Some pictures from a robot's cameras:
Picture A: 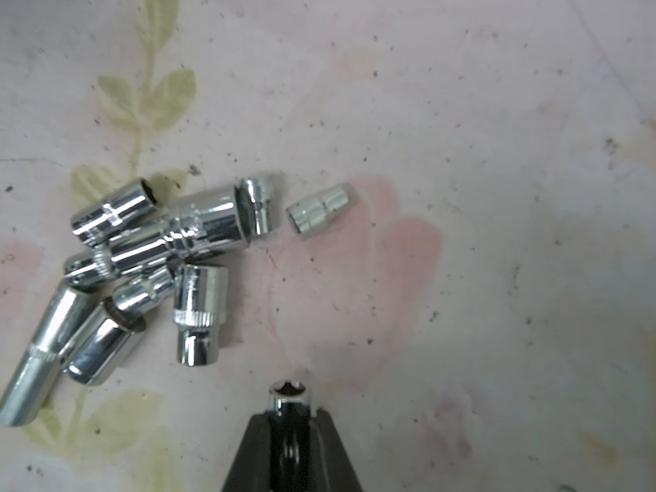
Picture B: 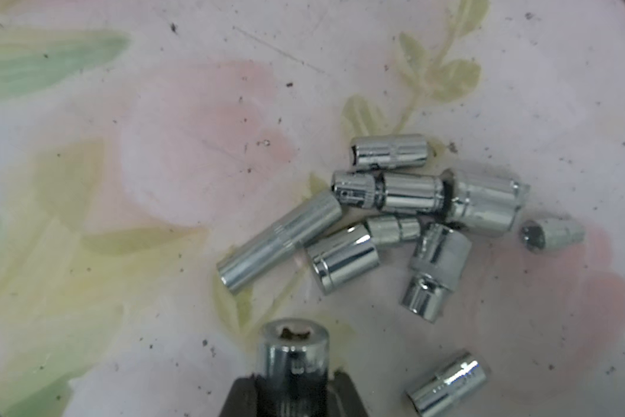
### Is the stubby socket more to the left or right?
right

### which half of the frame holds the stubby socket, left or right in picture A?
left

